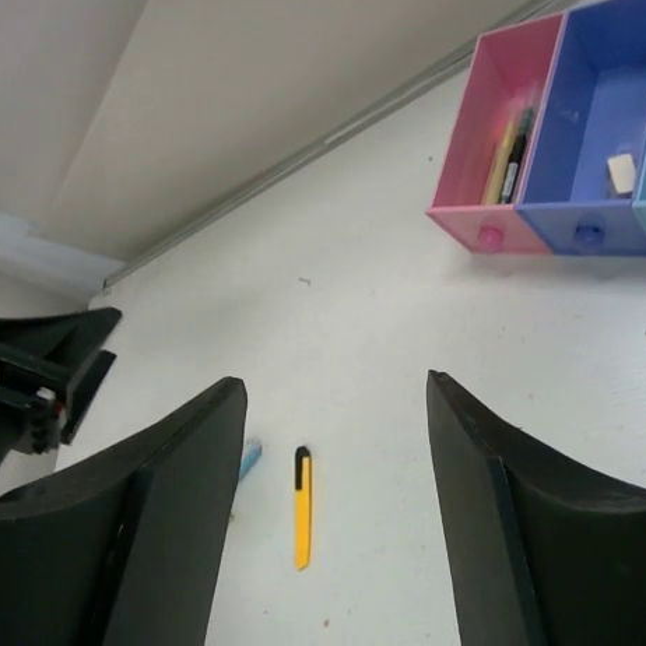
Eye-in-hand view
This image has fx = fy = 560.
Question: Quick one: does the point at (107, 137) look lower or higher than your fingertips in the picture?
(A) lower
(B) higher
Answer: B

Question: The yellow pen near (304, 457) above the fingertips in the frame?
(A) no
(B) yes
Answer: A

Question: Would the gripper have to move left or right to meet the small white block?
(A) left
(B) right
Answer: B

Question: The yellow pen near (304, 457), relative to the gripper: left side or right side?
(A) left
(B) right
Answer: A

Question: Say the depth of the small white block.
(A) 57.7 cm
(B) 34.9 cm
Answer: B

